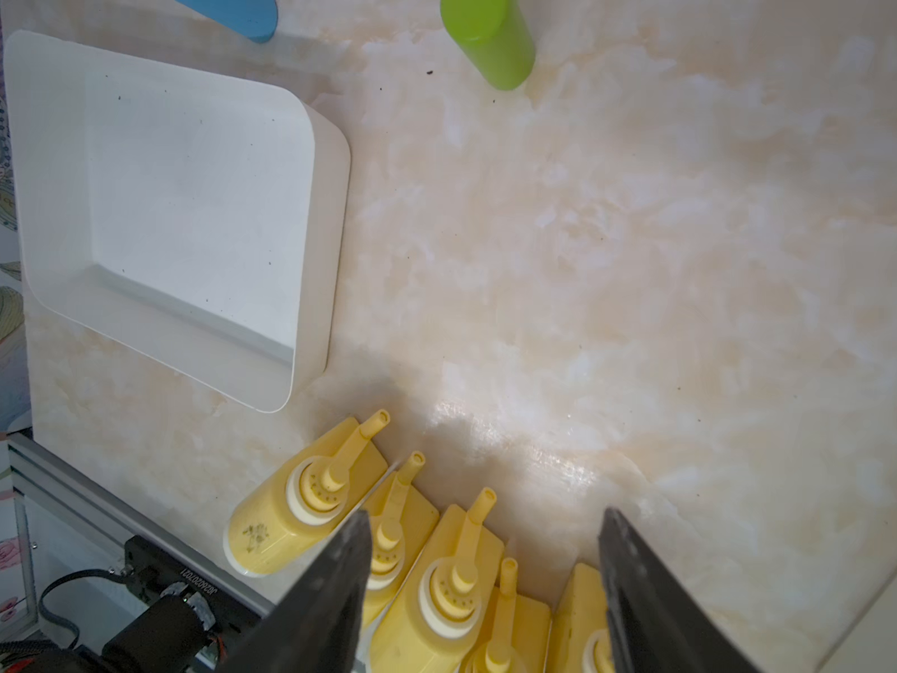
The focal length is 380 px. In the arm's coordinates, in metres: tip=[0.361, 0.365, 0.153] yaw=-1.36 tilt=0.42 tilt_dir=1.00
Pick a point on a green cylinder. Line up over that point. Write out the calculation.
Green cylinder: pixel (484, 24)
Spot straight below the gripper: (558, 373)
Offset right in the picture: about -0.028 m
Offset up in the picture: about 0.152 m
Picture right, in the arm's axes = (cos(yaw), sin(yaw)) = (cos(-1.36), sin(-1.36)) = (0.209, -0.978)
Picture up, in the arm's axes = (-sin(yaw), cos(yaw)) = (0.978, 0.209)
Move = offset right * picture right + offset up * picture up = -0.028 * (0.209, -0.978) + 0.152 * (0.978, 0.209) = (0.143, 0.059) m
New position = tip + move = (0.361, 0.365) + (0.143, 0.059) = (0.504, 0.424) m
Distance to move = sqrt(0.143^2 + 0.059^2) = 0.155 m
Lined up before the move (within 0.02 m)? 0.155 >= 0.02, so no
